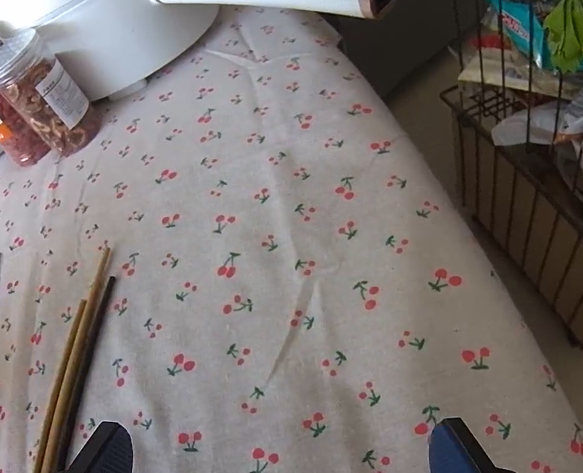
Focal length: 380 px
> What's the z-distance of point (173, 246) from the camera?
30 centimeters
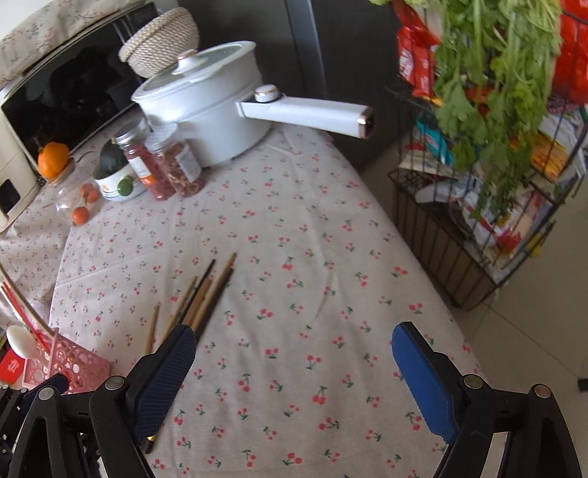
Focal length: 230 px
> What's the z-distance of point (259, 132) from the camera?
46 centimeters
